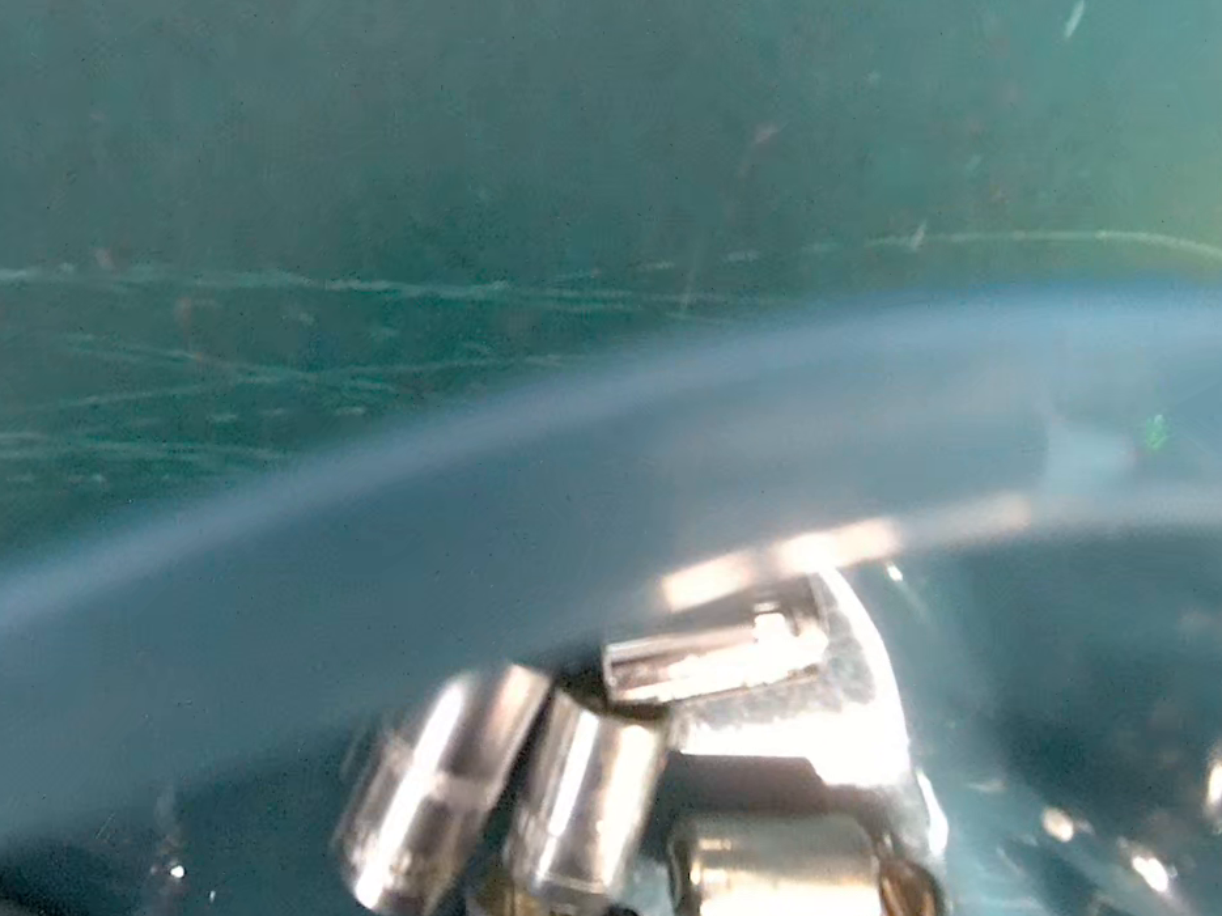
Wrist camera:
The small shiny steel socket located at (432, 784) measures 1.2 cm across.
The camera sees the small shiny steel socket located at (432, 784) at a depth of 8.2 cm.
